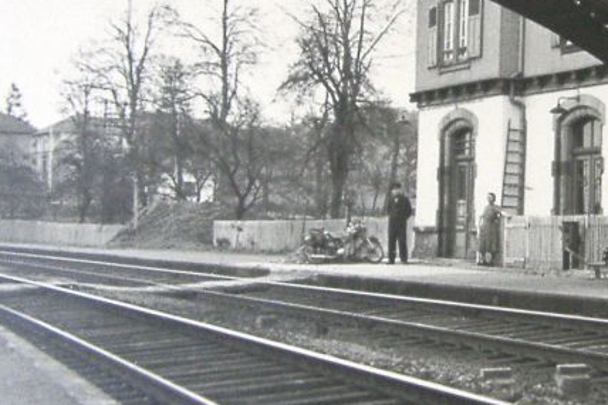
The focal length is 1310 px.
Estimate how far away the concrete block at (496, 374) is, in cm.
1069.5
